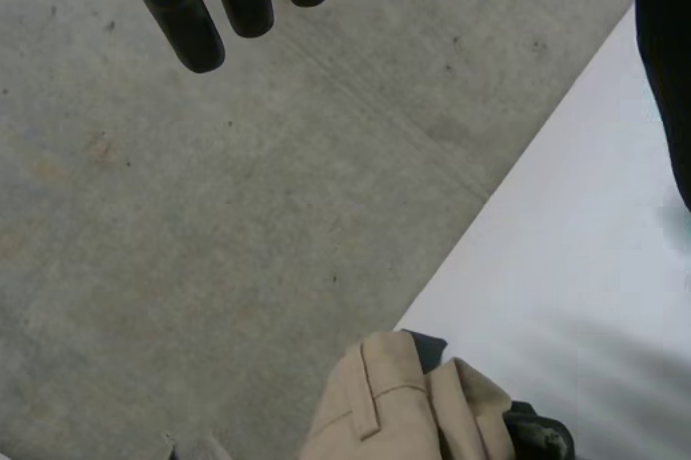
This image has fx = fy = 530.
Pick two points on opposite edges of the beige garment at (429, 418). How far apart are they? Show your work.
Real span ~ 10.1 cm
Edge pixels: (315, 418), (502, 418)
Span in pixels = 502 - 315 = 187 px
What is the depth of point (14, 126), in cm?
57.3
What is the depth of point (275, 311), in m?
0.641
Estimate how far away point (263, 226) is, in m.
0.638
